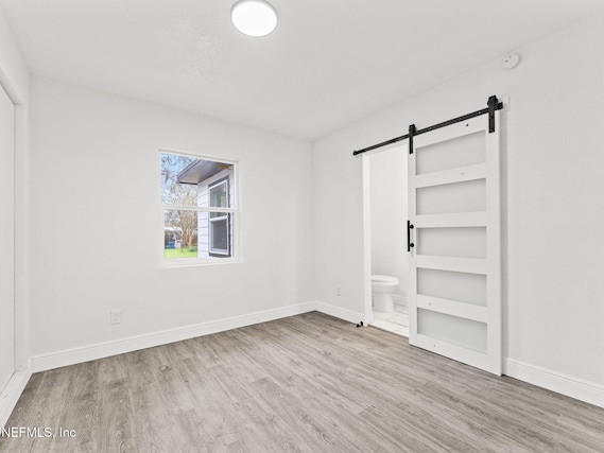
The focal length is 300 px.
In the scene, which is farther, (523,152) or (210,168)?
(210,168)

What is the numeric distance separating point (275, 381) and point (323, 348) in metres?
0.78

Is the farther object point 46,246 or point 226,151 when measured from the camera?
point 226,151

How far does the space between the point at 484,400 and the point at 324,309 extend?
240 cm

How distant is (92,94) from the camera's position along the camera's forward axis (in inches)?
110

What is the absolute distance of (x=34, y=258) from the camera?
2.51 m

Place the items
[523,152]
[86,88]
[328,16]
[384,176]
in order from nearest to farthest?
[328,16]
[523,152]
[86,88]
[384,176]

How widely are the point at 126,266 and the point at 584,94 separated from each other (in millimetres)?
3994

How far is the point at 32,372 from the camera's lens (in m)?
2.43

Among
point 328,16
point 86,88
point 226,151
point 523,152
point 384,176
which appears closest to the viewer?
point 328,16

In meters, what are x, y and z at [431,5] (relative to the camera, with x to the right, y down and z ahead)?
(0.81, -1.39, 1.88)

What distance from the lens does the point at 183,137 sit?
332 centimetres

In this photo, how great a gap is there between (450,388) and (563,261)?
121 cm

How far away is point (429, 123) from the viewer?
2.95m

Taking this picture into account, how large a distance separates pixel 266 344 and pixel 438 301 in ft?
5.80

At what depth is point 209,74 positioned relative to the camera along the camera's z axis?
2620 millimetres

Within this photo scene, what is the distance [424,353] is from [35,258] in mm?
3585

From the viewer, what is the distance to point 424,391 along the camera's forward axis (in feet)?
7.09

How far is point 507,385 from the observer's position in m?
2.23

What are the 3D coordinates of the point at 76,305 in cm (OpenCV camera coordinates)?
(-205, 72, 268)

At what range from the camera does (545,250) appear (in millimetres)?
2211

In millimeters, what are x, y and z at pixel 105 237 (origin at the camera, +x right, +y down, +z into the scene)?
(-1896, 103, 2836)

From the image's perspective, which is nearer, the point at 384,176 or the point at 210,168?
the point at 210,168
